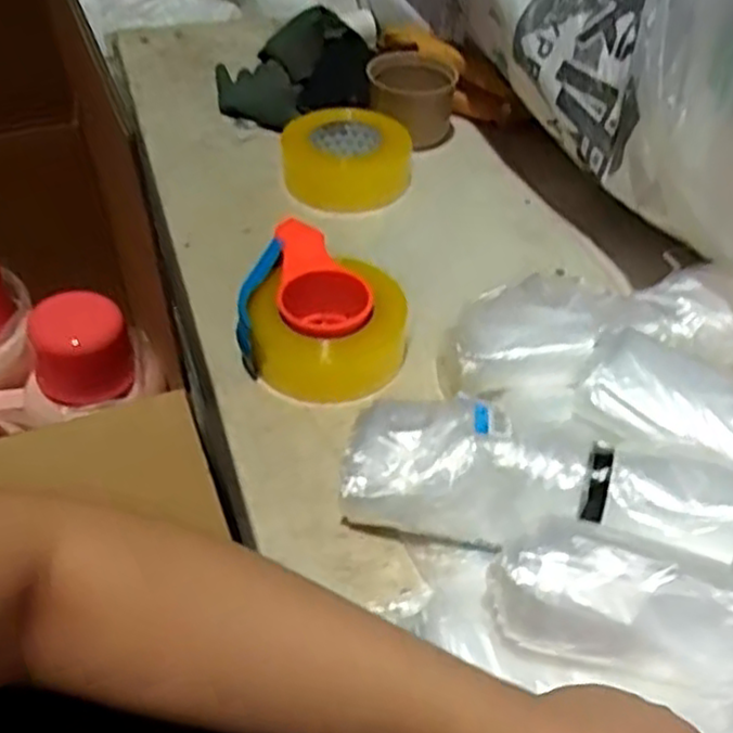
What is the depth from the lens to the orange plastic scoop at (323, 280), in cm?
66.0
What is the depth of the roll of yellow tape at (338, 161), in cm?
85.9
